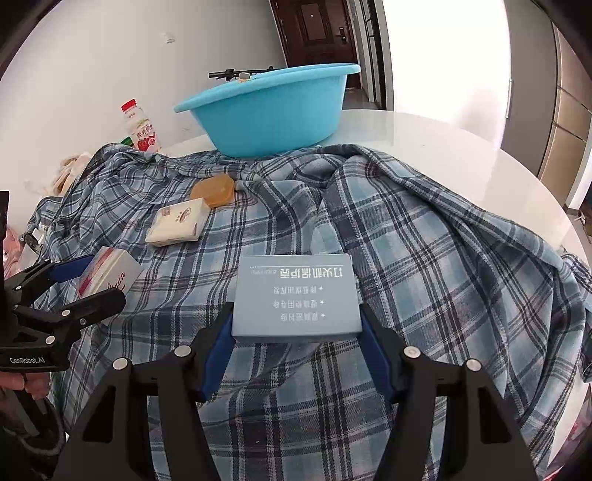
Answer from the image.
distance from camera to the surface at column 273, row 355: 14.4 centimeters
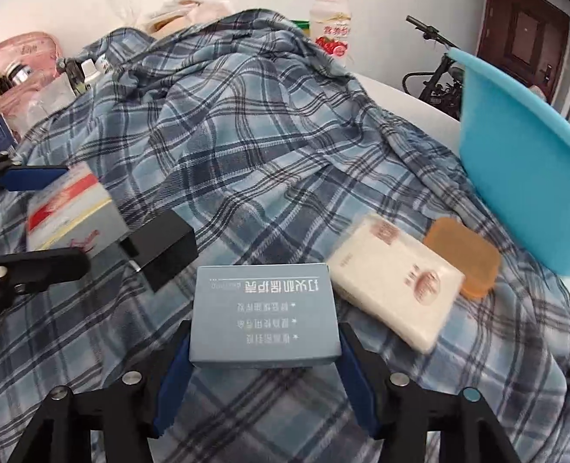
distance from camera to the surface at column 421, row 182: 22.7 centimeters
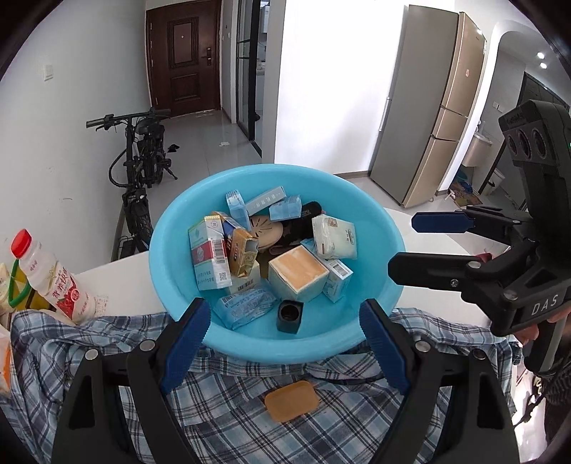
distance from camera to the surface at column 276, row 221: 32.0 centimeters
